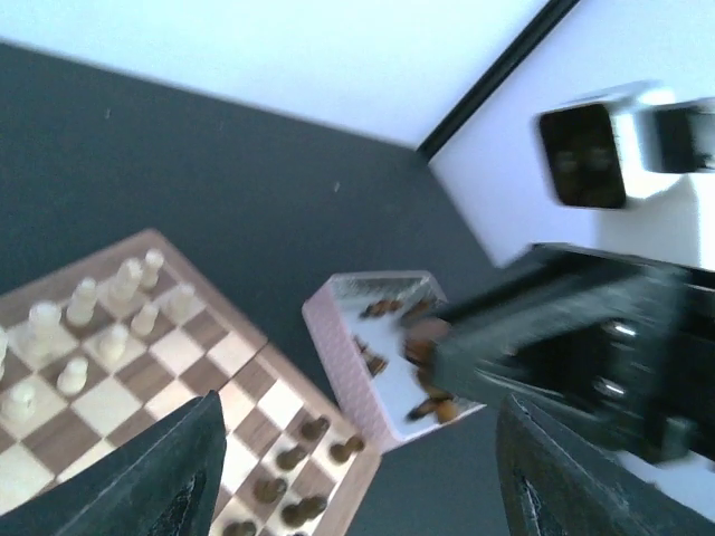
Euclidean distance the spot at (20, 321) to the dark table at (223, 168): 11.5 inches
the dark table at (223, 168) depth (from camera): 20.6 inches
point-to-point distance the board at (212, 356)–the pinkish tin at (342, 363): 4.9 inches
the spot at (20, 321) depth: 11.1 inches
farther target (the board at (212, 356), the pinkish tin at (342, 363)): the pinkish tin
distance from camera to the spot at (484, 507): 17.7 inches
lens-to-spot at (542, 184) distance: 31.0 inches
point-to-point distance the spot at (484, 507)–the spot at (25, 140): 22.3 inches
